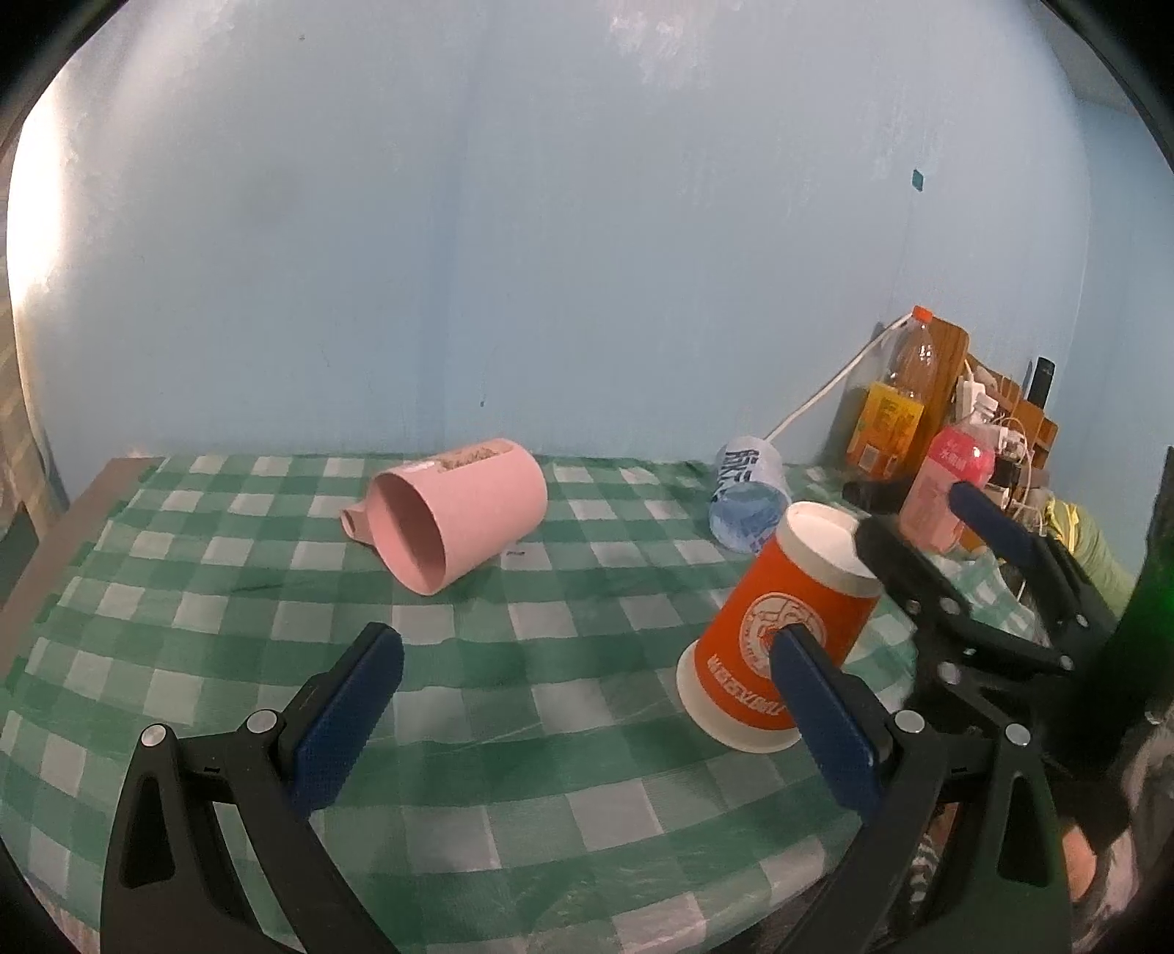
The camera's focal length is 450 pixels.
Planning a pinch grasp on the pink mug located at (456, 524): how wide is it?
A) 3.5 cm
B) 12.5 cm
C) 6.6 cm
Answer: C
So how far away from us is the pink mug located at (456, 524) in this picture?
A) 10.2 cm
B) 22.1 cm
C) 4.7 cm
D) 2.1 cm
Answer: B
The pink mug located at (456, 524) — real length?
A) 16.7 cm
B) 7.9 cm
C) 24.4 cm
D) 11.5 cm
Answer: D
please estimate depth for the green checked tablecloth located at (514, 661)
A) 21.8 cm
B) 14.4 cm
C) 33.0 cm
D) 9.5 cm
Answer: A
